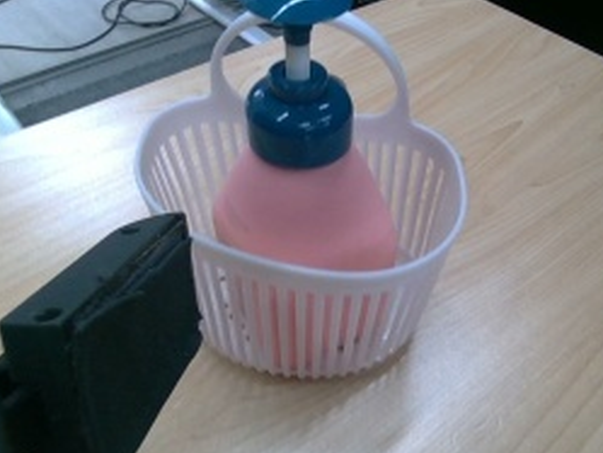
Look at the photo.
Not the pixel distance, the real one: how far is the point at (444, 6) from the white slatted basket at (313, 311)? 43.7 cm or so.
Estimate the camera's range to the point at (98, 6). Looks like 192.0 cm.
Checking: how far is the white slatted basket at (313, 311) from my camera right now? I'd say 20.0 cm.
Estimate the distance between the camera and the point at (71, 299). I'd estimate 7.4 cm.
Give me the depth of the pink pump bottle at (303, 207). 19.1 cm, roughly.
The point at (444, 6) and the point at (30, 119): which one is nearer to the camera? the point at (444, 6)
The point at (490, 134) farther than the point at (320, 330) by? Roughly 17.3 cm.
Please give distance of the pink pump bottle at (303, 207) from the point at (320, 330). 5.2 cm or so.
